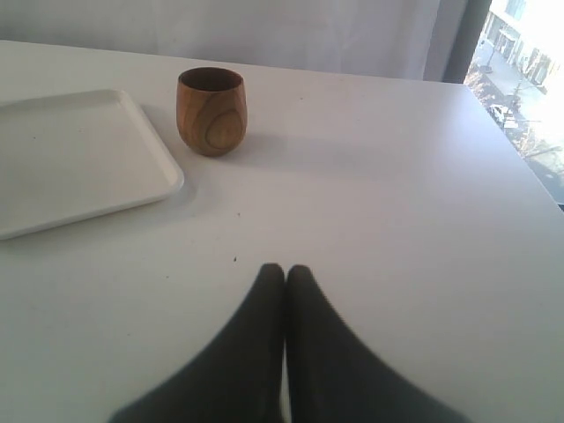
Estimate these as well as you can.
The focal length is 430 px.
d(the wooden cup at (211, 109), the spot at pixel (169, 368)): 10.7 inches.
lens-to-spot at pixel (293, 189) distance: 17.8 inches.
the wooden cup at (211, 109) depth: 18.2 inches.
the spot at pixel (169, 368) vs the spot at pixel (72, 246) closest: The spot at pixel (169, 368).
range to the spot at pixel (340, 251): 14.9 inches.
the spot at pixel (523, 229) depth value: 16.8 inches.
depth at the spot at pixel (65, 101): 22.1 inches.
